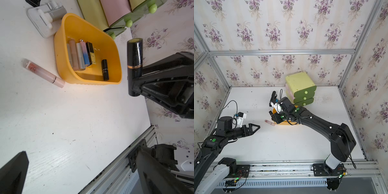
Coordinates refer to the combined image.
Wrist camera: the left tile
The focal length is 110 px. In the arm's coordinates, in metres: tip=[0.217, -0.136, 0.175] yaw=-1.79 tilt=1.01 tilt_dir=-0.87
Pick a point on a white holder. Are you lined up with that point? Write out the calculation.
White holder: at (43, 22)
Where the gripper would land if it went straight down: (27, 141)
Gap right in the image ≈ -0.001 m
Gap up in the image ≈ 0.254 m
Image right, in the arm's axes = (cos(yaw), sin(yaw)) = (cos(-1.79), sin(-1.79)) = (-0.217, -0.976)
Image up, in the arm's axes = (-sin(yaw), cos(yaw)) = (0.976, -0.217)
Move = gap right · image right + gap up · image up = -0.001 · (-0.217, -0.976) + 0.254 · (0.976, -0.217) = (0.248, -0.054) m
Goal = tip + move = (0.217, -0.136) + (0.248, -0.054) = (0.465, -0.190) m
Length of the move = √(0.248² + (-0.054)²) = 0.254 m
Lined up (within 0.02 m)? 0.254 ≥ 0.02, so no
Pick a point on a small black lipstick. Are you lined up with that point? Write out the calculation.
Small black lipstick: at (105, 69)
Where the gripper would land if it went straight down: (27, 141)
Gap right in the image ≈ 0.234 m
Gap up in the image ≈ 0.220 m
Image right, in the arm's axes = (cos(yaw), sin(yaw)) = (cos(-1.79), sin(-1.79)) = (-0.217, -0.976)
Image up, in the arm's axes = (-sin(yaw), cos(yaw)) = (0.976, -0.217)
Move = gap right · image right + gap up · image up = 0.234 · (-0.217, -0.976) + 0.220 · (0.976, -0.217) = (0.164, -0.276) m
Goal = tip + move = (0.217, -0.136) + (0.164, -0.276) = (0.381, -0.412) m
Length of the move = √(0.164² + (-0.276)²) = 0.321 m
Lined up (within 0.02 m)? 0.321 ≥ 0.02, so no
